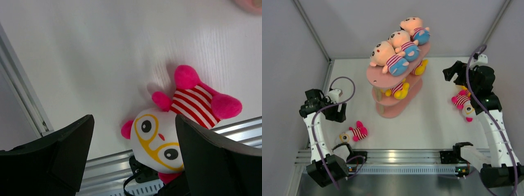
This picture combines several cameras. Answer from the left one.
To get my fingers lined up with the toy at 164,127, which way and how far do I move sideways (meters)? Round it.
Right by 0.05m.

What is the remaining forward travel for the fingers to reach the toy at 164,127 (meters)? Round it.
About 0.04m.

